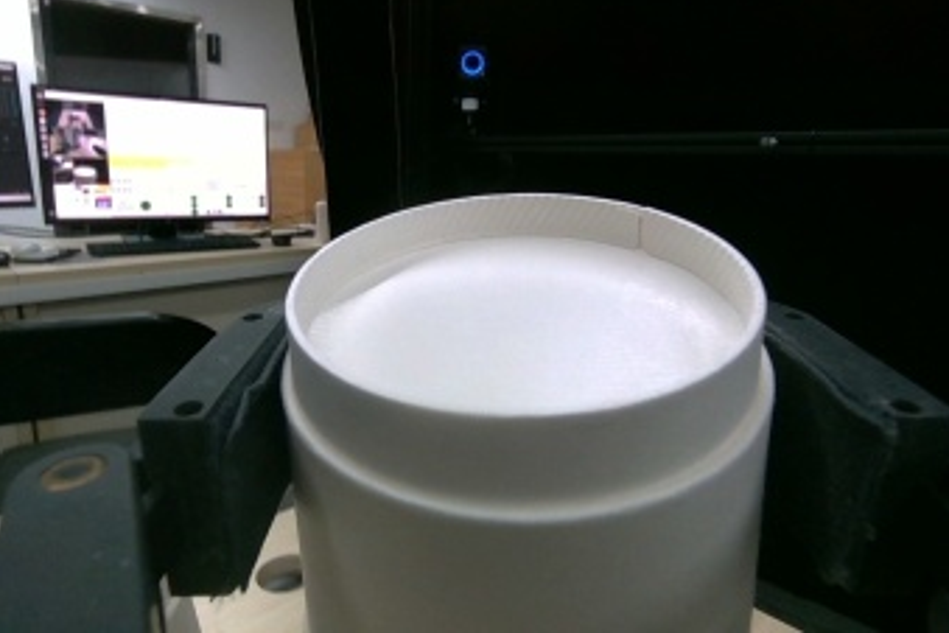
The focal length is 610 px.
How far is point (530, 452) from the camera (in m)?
0.060
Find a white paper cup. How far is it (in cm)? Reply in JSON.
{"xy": [527, 373], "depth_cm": 7.7}
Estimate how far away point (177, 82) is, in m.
4.494
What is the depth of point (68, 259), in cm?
147.5
